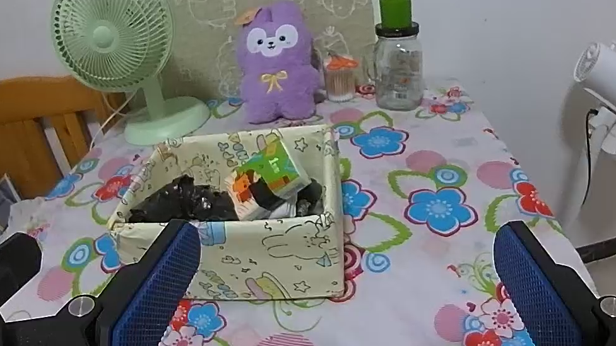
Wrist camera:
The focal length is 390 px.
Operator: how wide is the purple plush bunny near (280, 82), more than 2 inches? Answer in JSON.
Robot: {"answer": true}
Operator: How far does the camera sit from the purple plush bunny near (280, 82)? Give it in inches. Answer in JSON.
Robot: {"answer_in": 25.0}
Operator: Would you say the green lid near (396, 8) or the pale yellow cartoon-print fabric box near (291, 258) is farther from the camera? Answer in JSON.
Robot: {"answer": "green lid"}
